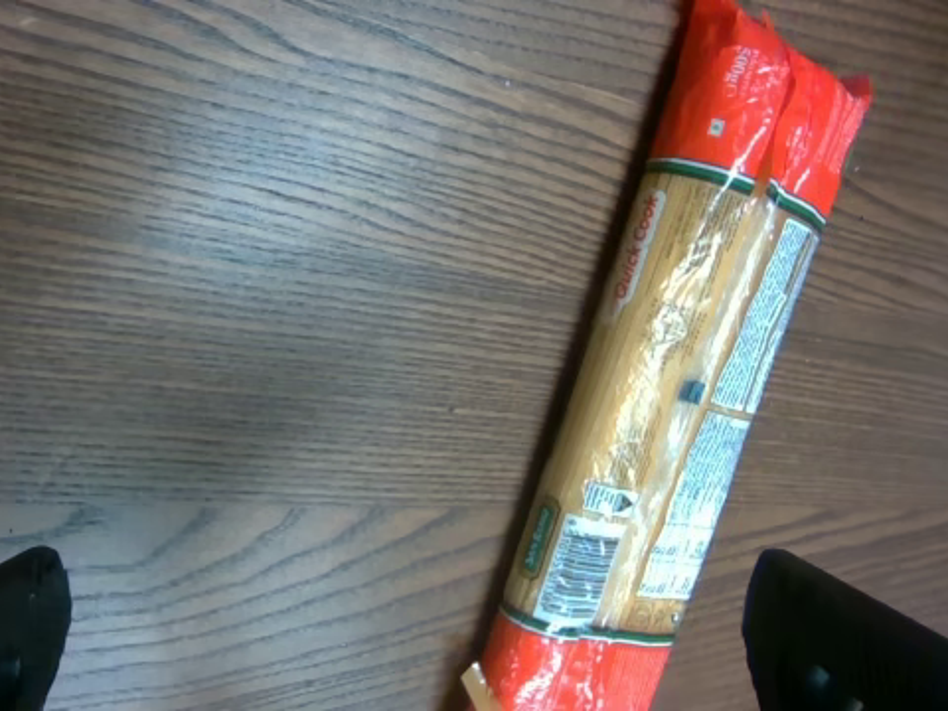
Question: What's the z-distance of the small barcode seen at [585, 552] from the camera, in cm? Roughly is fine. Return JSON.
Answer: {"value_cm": 24}

